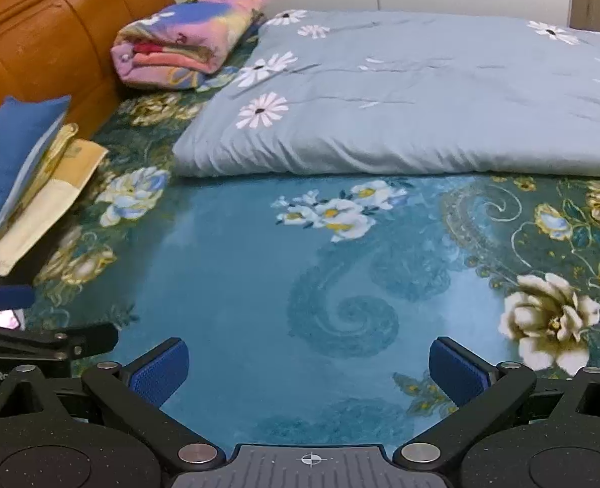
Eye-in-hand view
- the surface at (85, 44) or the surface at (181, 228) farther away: the surface at (85, 44)
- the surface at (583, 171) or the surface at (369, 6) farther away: the surface at (369, 6)
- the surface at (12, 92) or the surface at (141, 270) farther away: the surface at (12, 92)
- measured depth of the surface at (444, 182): 65.3 cm
